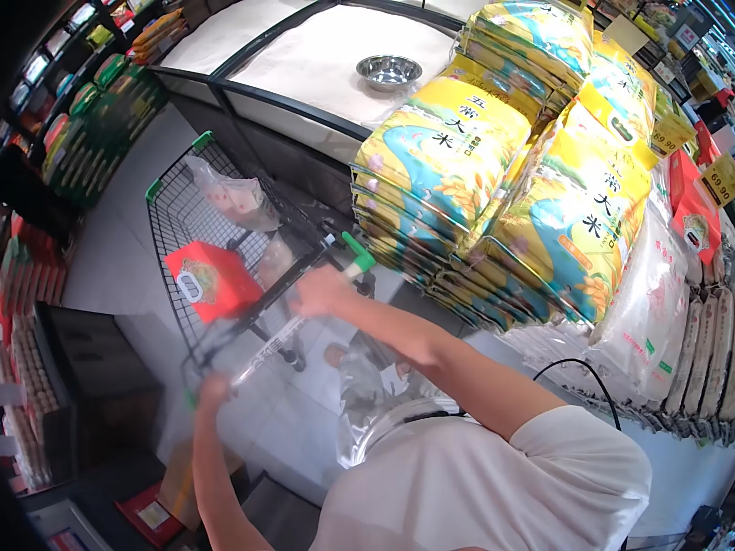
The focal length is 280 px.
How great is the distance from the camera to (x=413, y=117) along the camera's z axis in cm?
57.9

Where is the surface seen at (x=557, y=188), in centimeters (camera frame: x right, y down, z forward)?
(34.3, -16.5, 41.6)

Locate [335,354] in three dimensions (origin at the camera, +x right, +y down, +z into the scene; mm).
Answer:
(-171, 414, 1459)

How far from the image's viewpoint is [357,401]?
72.7 centimetres

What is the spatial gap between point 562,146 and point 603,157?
98mm

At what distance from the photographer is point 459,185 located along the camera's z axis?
21.38 inches

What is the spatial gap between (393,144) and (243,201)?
1.625 ft

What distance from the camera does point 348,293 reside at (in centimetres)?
47.4

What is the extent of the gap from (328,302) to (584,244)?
0.47m

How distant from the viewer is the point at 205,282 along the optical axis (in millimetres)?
737

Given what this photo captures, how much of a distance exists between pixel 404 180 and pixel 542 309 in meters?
0.44

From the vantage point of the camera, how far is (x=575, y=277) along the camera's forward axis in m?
0.41

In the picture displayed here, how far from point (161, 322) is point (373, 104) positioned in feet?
5.28

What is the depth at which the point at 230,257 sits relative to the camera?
40.59 inches

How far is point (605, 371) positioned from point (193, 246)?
141.4 centimetres

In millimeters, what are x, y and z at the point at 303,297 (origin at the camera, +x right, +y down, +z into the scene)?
(-114, 38, 495)

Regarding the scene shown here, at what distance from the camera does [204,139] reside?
903 millimetres

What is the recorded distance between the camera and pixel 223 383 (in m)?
0.48
